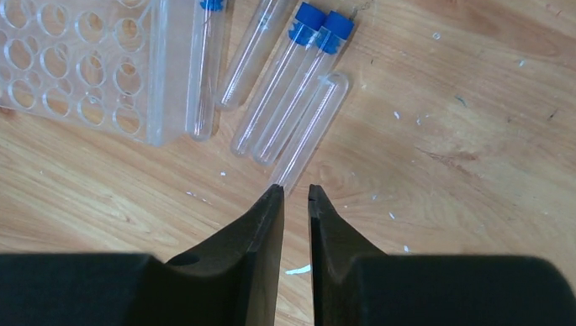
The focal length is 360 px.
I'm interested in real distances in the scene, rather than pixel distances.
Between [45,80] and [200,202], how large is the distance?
0.366 feet

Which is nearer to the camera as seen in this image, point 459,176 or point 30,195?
point 459,176

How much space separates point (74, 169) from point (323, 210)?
18.5 cm

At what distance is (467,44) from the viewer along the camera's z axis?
15.5 centimetres

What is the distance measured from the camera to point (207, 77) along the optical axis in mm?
186

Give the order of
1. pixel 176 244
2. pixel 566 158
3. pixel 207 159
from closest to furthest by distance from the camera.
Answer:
1. pixel 566 158
2. pixel 207 159
3. pixel 176 244

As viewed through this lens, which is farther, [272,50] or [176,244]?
[176,244]

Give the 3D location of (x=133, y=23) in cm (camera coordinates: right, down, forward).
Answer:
(-7.9, -7.2, 18.7)

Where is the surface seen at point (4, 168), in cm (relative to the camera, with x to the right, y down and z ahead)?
(-18.2, 0.3, 24.3)

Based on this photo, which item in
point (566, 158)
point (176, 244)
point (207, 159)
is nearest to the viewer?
point (566, 158)

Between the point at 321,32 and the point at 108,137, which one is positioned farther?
the point at 108,137

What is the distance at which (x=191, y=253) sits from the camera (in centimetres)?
8.3

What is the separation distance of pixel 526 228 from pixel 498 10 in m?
0.108

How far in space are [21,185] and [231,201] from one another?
0.474 ft

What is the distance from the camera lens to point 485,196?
17.6 cm

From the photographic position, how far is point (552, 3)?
142 millimetres

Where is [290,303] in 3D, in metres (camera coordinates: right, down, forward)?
(0.002, 0.086, 0.226)

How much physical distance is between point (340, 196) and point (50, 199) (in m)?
0.188

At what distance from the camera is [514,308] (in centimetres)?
3.0

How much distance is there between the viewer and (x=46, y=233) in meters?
0.253

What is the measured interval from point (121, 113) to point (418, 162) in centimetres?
16.4

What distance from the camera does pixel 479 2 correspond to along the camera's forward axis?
14.9 cm

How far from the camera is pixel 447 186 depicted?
179 millimetres
